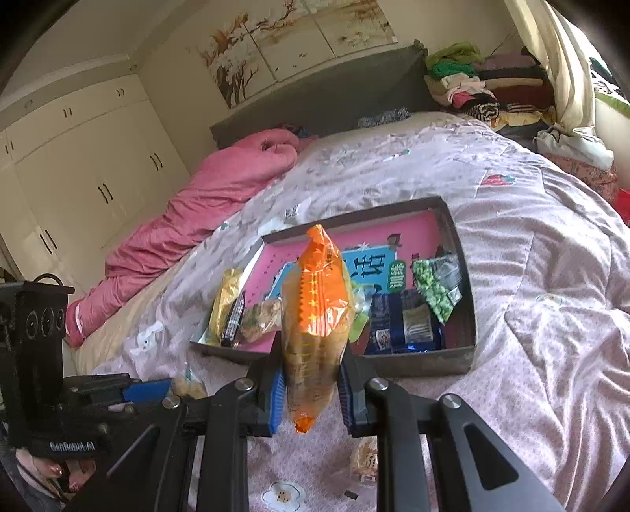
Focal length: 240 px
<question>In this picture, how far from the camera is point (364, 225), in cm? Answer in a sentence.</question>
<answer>The estimated depth of point (364, 225) from the camera is 33.8 cm.</answer>
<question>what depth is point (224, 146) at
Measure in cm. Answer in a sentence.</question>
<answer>Point (224, 146) sits 210.4 cm from the camera.</answer>
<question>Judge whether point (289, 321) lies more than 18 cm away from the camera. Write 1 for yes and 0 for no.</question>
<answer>0</answer>
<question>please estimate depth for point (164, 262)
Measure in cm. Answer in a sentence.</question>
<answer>The camera is separated from point (164, 262) by 70.0 cm.</answer>
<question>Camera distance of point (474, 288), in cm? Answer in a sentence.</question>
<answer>Along the camera's viewing axis, point (474, 288) is 19.2 cm out.</answer>
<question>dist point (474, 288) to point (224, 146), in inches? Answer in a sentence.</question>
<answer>Taking depth into account, point (474, 288) and point (224, 146) are 100.7 in apart.</answer>
